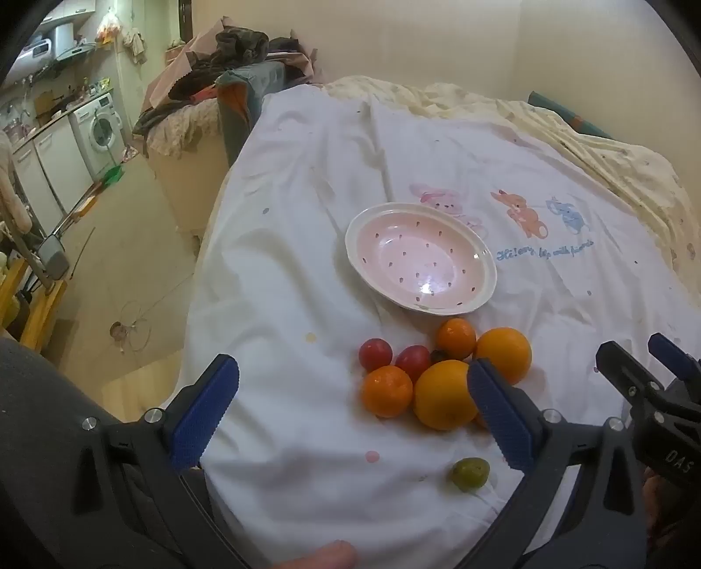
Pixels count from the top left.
Depth of the spot at x=154, y=365 from the viewer?
a) 12.7 in
b) 20.8 in
b) 20.8 in
Depth of the spot at x=203, y=283 from the viewer?
a) 11.8 in
b) 31.8 in
c) 19.3 in
a) 11.8 in
Depth of the spot at x=333, y=218 from the viewer?
a) 10.0 in
b) 14.3 in
b) 14.3 in
Depth of the spot at x=237, y=84 from the viewer?
a) 14.4 in
b) 23.5 in
a) 14.4 in
Depth of the spot at x=309, y=261 from the viewer?
a) 5.7 in
b) 2.9 in
c) 11.5 in
c) 11.5 in
Depth of the spot at x=228, y=83 from the viewer?
a) 3.8 in
b) 14.0 in
c) 7.2 in
d) 26.9 in
b) 14.0 in
